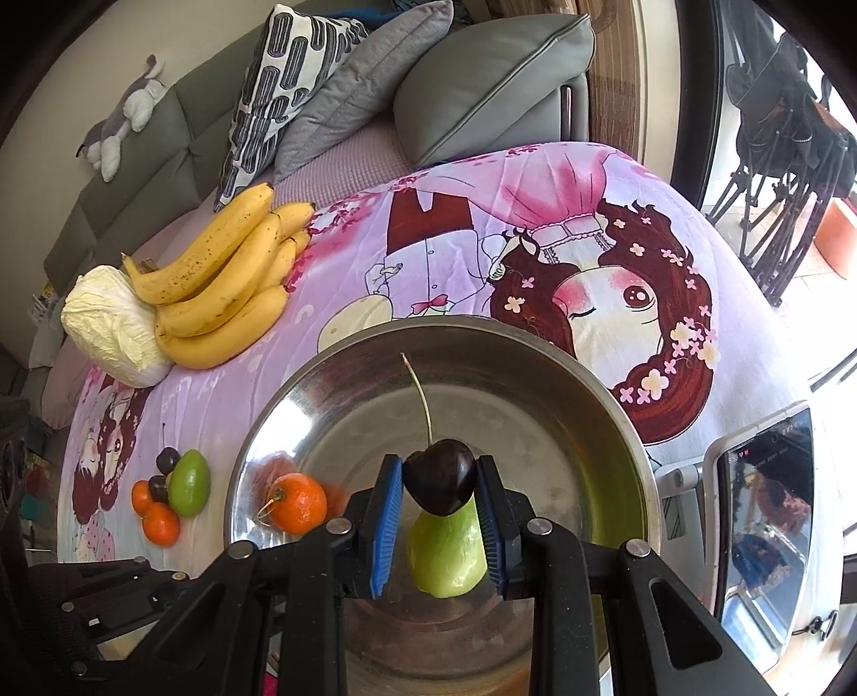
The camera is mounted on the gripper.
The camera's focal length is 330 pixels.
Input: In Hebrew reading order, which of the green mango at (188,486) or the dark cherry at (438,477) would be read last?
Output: the green mango
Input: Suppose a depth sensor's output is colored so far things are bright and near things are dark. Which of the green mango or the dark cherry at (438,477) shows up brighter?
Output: the green mango
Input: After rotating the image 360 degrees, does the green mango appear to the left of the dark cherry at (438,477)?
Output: yes
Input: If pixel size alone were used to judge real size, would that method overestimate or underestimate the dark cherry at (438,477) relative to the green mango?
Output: overestimate
